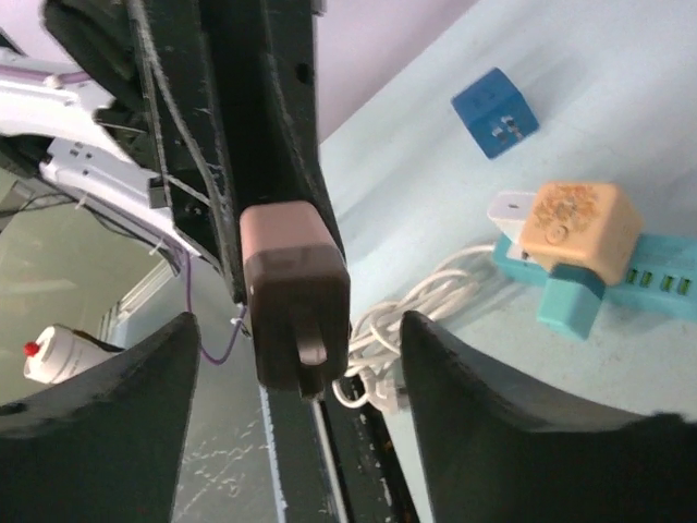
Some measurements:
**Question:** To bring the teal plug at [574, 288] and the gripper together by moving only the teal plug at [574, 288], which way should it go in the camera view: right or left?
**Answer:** left

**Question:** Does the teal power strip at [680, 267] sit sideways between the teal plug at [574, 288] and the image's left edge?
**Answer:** no

